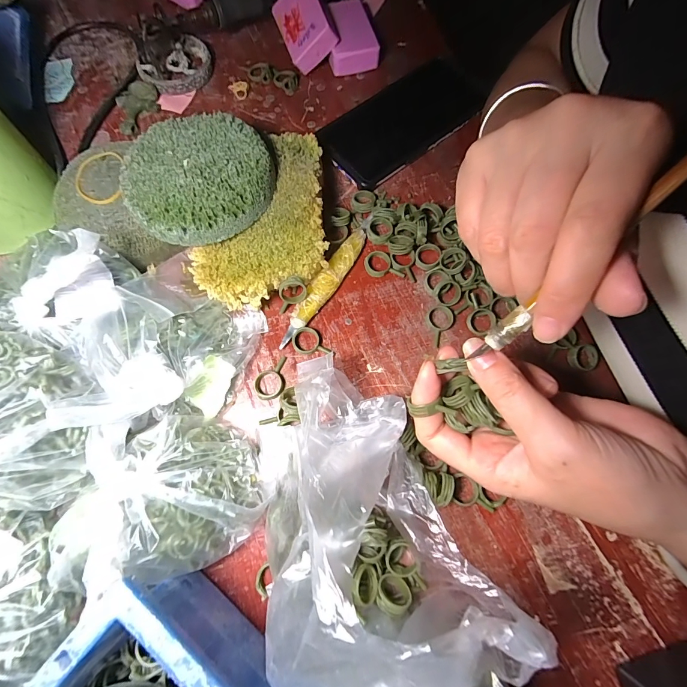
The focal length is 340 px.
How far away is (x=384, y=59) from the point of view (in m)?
0.352

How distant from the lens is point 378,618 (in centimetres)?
19.0

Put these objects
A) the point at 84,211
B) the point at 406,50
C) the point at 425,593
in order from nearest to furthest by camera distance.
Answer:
the point at 425,593
the point at 84,211
the point at 406,50

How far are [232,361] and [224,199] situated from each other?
0.363 ft

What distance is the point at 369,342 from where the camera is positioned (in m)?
0.265

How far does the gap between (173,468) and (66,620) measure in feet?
0.293

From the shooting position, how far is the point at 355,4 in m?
0.348

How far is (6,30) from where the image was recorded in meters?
0.303

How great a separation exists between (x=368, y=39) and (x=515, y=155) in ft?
0.943

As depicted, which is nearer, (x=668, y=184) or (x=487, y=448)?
(x=668, y=184)

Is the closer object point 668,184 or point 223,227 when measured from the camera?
point 668,184

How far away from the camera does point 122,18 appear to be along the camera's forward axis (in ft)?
1.193

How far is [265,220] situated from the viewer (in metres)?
0.248

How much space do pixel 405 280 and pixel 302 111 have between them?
0.660 ft

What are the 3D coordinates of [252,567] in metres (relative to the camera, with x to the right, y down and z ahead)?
(-0.059, 0.146, 0.221)

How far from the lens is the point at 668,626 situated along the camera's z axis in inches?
8.40

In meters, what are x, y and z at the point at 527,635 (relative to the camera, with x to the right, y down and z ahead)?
(0.067, 0.107, 0.124)

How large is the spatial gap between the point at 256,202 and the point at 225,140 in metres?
0.051

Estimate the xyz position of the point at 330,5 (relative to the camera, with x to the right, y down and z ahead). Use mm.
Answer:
(-13, -340, 342)

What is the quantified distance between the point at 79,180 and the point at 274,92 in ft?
0.644

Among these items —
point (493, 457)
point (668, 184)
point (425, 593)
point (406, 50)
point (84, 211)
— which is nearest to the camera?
point (668, 184)

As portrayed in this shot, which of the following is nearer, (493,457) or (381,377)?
(493,457)

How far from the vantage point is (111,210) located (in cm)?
25.3
